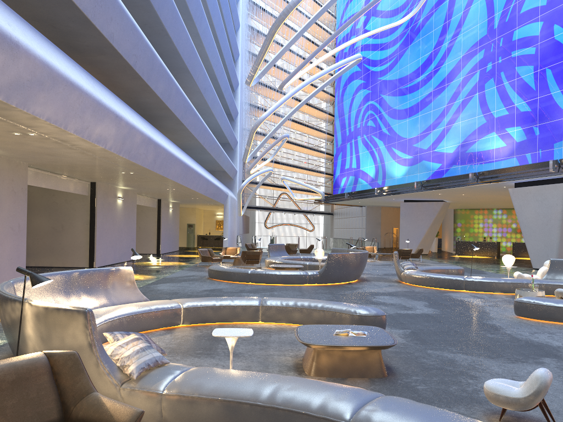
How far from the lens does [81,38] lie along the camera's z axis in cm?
1318

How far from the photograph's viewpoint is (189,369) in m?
4.34

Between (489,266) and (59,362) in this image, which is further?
(489,266)

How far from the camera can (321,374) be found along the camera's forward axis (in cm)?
552

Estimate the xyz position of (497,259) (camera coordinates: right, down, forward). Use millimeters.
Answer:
(14025, 2075, 31589)

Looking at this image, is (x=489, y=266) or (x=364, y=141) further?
(x=364, y=141)

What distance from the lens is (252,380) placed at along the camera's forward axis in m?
3.98

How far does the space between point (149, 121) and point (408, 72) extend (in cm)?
1900

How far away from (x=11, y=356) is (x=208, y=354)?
2.46 meters

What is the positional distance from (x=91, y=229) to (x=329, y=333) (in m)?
15.8

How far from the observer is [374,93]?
125 ft

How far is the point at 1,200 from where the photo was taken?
12.7 meters

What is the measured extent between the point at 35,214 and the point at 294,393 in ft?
61.3

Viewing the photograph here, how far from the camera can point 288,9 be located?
18217mm

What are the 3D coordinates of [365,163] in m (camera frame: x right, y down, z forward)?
(6.80, -5.17, 39.24)

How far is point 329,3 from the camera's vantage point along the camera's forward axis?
23090mm

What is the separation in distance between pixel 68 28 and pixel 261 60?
386 inches

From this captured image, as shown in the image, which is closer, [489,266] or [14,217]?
[14,217]

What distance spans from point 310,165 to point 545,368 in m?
55.6

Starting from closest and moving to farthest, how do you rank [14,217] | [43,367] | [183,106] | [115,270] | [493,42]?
[43,367], [115,270], [14,217], [183,106], [493,42]

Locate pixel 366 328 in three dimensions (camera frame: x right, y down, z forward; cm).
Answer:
(111, 132, 634)

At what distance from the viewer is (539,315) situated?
9.22 meters

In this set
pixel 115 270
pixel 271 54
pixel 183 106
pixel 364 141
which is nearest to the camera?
pixel 115 270
